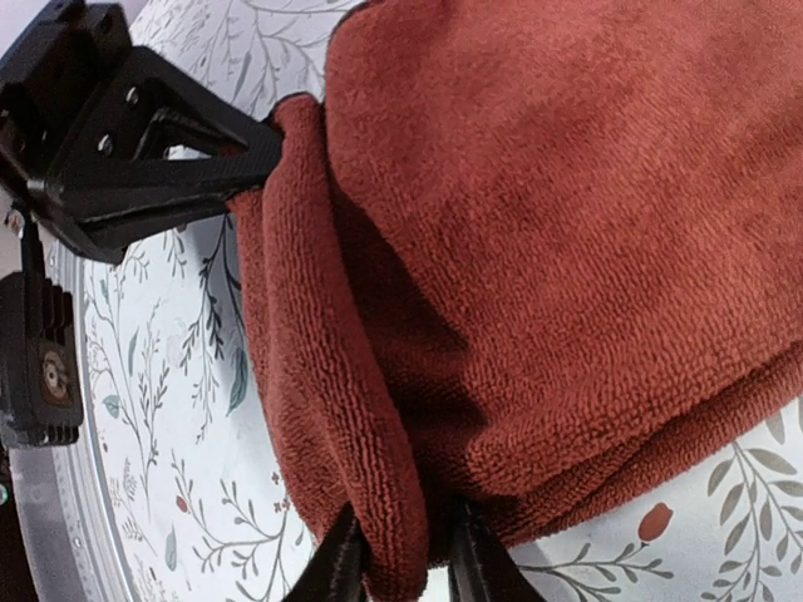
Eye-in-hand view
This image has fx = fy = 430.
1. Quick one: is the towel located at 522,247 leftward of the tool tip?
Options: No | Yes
No
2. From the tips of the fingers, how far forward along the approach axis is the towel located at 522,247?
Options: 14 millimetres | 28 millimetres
28 millimetres
